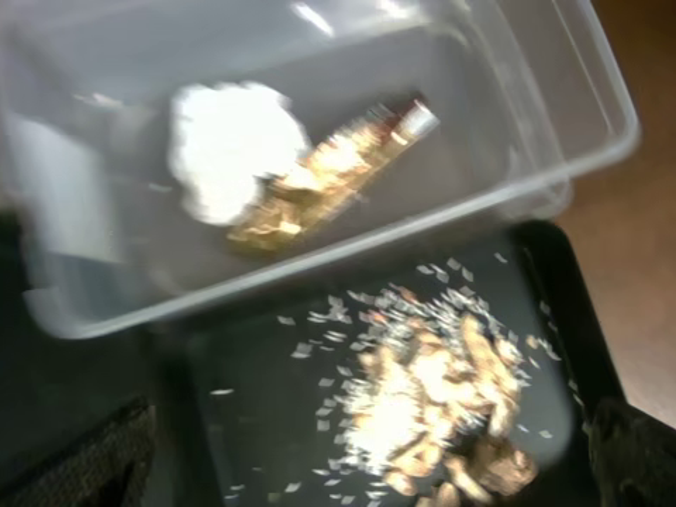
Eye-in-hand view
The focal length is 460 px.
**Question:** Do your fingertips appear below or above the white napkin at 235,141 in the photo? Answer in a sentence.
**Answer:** In the photo, the fingertips are below the white napkin at 235,141.

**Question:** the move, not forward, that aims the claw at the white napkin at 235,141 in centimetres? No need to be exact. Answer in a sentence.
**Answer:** The planar move that aligns the end effector with the white napkin at 235,141 is 9 centimetres to the left and 2 centimetres up.

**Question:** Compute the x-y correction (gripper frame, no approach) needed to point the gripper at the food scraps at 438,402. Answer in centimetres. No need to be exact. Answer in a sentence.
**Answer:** To center the food scraps at 438,402 on the tool axis, the gripper moves 4 centimetres to the right and 15 centimetres down.

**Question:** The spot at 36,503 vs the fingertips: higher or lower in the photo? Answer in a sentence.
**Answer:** The spot at 36,503 is lower in the photo.

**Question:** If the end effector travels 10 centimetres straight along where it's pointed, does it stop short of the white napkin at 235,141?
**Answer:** Yes.

